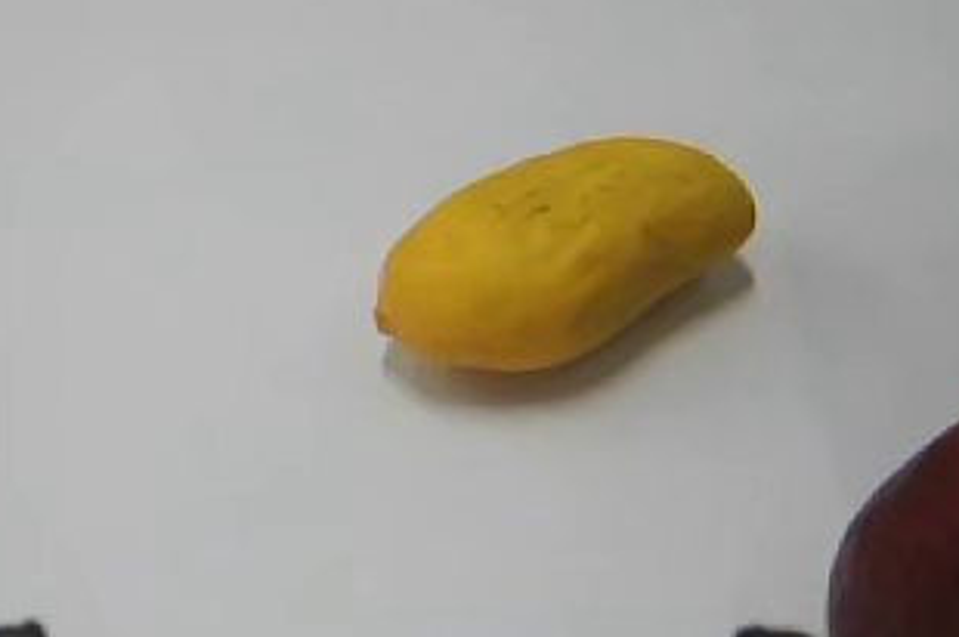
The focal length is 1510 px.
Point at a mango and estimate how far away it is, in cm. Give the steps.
Pixel: (567, 255)
Edge pixels: (390, 338), (731, 168)
Span in the image = √((731 - 390)² + (338 - 168)²) = 381 px
Real span ≈ 11.9 cm
Depth = focal length × real span / span in the image = 1510 × 11.9 / 381 = 47.2 cm
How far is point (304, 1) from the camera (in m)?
0.61
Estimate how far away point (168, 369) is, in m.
0.48
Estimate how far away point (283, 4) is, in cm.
61.6
